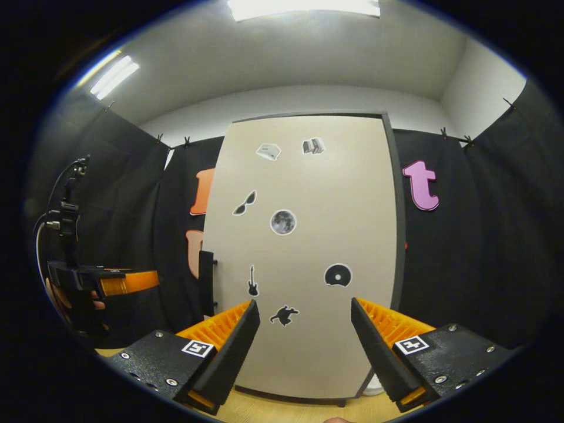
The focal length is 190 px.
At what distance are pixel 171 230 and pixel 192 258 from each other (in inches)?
7.18

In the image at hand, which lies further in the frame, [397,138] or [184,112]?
[184,112]

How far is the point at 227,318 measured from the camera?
10.6cm

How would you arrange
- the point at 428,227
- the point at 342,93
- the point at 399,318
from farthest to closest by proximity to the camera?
1. the point at 342,93
2. the point at 428,227
3. the point at 399,318

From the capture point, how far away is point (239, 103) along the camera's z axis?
1399 millimetres

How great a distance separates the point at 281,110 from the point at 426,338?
1.615 metres

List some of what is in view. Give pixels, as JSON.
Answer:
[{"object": "cabinet door", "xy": [306, 259]}]

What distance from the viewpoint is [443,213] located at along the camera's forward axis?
68.1 cm

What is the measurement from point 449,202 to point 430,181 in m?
0.170

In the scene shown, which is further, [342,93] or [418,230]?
[342,93]

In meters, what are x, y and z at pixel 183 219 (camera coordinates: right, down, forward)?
(-0.436, 0.036, 0.750)

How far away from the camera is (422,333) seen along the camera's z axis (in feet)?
0.190

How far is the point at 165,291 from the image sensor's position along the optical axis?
0.741 metres

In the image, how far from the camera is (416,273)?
0.654 metres

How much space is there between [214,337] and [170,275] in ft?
2.835

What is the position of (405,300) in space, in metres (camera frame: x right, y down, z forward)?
(0.554, 0.468, 0.637)

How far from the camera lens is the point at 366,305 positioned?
4.45 inches

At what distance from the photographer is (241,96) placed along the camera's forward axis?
141.0cm
